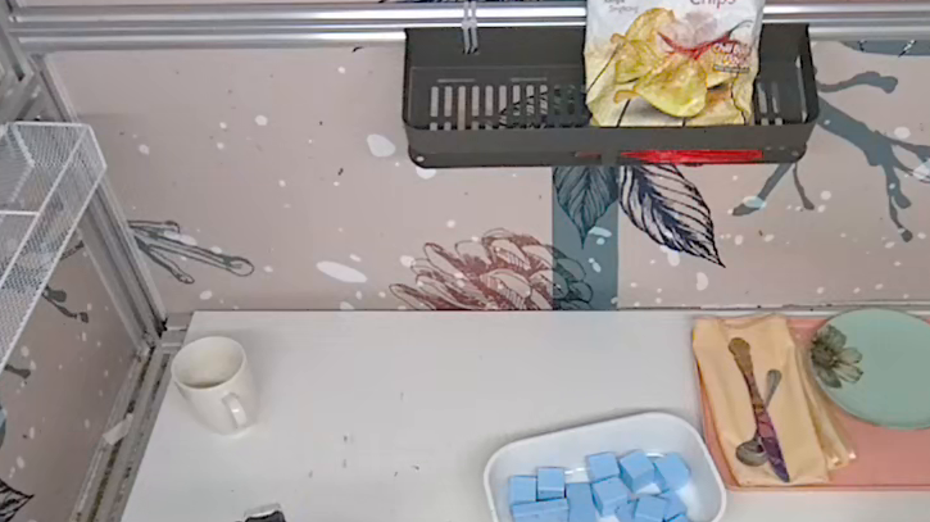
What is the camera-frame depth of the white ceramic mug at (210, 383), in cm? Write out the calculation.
Opposite edges: (210, 335), (210, 431)
Physical span ~ 11.0 cm
Span in pixels = 431 - 335 = 96 px
Focal length ~ 930 px
Depth = focal length * physical span / span in pixels = 930 * 11.0 / 96 = 106.6 cm
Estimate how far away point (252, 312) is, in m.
1.249
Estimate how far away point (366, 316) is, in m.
1.251
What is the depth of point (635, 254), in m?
1.207
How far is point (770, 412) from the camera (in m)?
1.110
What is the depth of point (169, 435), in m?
1.118
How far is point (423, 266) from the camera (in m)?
1.217
